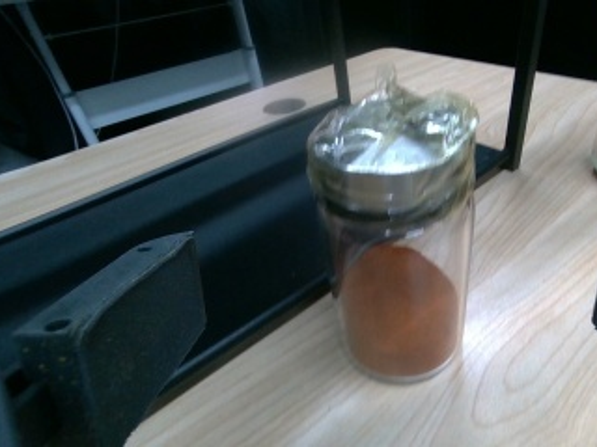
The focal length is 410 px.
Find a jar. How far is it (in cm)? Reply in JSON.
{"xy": [394, 243], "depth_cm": 13.6}
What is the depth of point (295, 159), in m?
0.32
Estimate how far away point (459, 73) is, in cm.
50.3
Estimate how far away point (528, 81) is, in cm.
27.8
